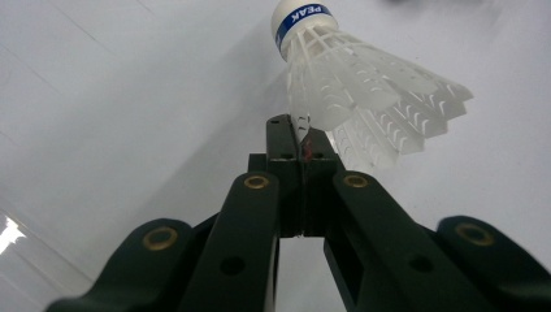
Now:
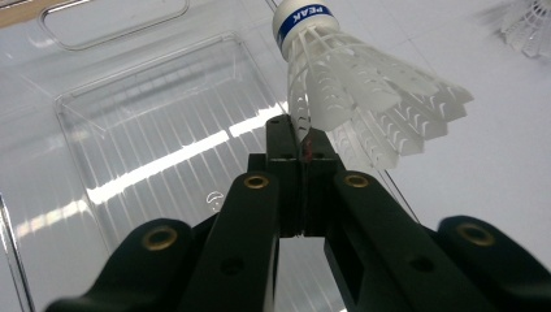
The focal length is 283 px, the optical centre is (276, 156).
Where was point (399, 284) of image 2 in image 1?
on the gripper
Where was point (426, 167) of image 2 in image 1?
[160, 94]
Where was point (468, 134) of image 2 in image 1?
[220, 22]
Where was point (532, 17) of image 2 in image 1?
out of view
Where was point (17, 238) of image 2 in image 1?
out of view
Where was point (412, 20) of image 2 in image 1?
out of view
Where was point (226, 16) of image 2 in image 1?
out of view
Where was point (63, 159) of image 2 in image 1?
out of view
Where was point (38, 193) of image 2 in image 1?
out of view
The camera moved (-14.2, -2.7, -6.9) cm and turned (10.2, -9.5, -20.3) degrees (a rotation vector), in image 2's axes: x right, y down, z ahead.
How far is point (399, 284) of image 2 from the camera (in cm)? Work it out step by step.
In image 1: it moves with the camera, so can't triangulate
Depth by eye ~ 4.9 cm
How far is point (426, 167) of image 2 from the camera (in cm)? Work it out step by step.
In image 1: (160, 94)
Lens distortion: small
Without the rotation = (160, 94) rotated by (-10.2, 9.5, 20.3) degrees = (231, 121)
Disparity in x = 231 - 426 = -195 px
Pixels from centre = 231 - 276 = -45 px
Depth = (focal length * move right - pixels from centre * move ahead) / disparity = (283 * (-14.2) - (-45) * (-6.9)) / (-195) = (-4018.6 - 310.5) / (-195) = -4329.1 / (-195) = 22.2 cm
